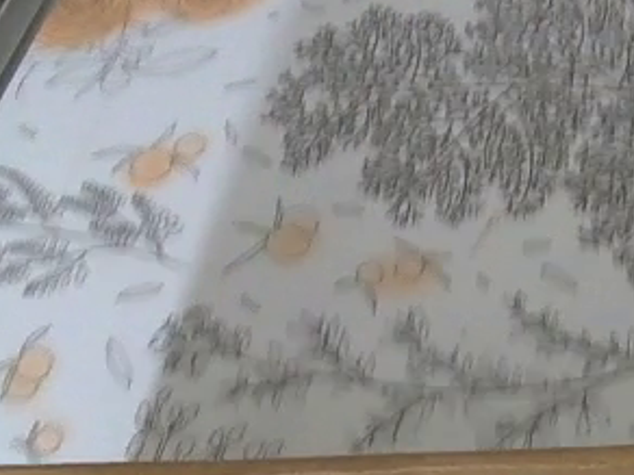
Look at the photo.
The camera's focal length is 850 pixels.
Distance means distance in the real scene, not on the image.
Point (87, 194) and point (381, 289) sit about 0.086 m from each other.
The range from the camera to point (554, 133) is 0.203 m.
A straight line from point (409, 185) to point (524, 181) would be 0.027 m long.
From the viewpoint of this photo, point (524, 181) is 0.197 m away.
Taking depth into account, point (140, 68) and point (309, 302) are 0.099 m apart.
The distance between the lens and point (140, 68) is 0.252 m.
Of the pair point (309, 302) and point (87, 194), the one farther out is point (87, 194).
